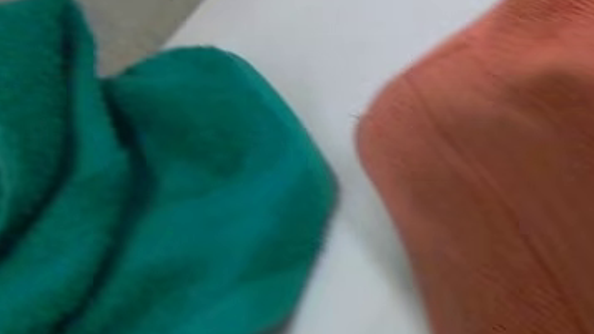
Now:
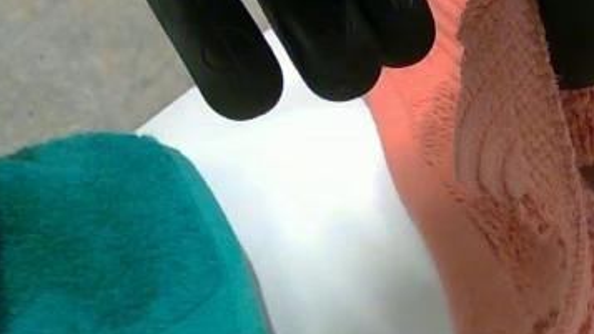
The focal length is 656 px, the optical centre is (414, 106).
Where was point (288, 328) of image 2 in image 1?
[339, 160]
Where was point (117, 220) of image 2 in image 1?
[207, 107]
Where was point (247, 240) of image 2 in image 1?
[297, 110]
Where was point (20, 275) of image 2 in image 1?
[156, 151]
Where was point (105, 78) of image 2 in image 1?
out of view
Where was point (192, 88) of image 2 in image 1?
out of view
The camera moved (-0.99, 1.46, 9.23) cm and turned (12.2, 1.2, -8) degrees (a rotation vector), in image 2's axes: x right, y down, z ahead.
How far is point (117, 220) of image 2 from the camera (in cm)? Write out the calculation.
Same point in image 1: (207, 107)
Lens distortion: small
With the camera's turn undone = (207, 107) rotated by (-12.2, -1.2, 8) degrees = (180, 218)
Parallax in x = 180 − 117 = 63 px
Pixels from centre = 180 − 414 = -234 px
Depth = (focal length × move right − pixels from centre × move ahead) ÷ parallax = (656 × (-0.99) − (-234) × 9.23) ÷ 63 = (-649.44 − (-2159.82)) ÷ 63 = 1510.38 ÷ 63 = 24.0 cm
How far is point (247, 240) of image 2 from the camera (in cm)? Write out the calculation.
Same point in image 1: (297, 110)
Lens distortion: small
With the camera's turn undone = (297, 110) rotated by (-12.2, -1.2, 8) degrees = (271, 234)
Parallax in x = 271 − 247 = 24 px
Pixels from centre = 271 − 414 = -143 px
Depth = (focal length × move right − pixels from centre × move ahead) ÷ parallax = (656 × (-0.99) − (-143) × 9.23) ÷ 24 = (-649.44 − (-1319.89)) ÷ 24 = 670.45 ÷ 24 = 27.9 cm
